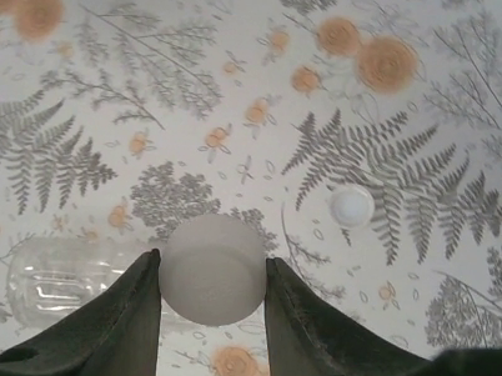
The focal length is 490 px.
Suppose the planner flips the frame vertically. Which side, right or left, holds the bottle at (58, 274)?
left

On a round trip from its current spot to the bottle at (58, 274) and back, does the gripper's return leg head left in the camera view?
no

A shout from the camera bounces off each object. Which of the small round white plastic cap at (212, 276) or the bottle at (58, 274) sends its echo back quicker?
the small round white plastic cap

To get the small round white plastic cap at (212, 276) sharp after focusing on the bottle at (58, 274), would the focus have to move farther out?
no

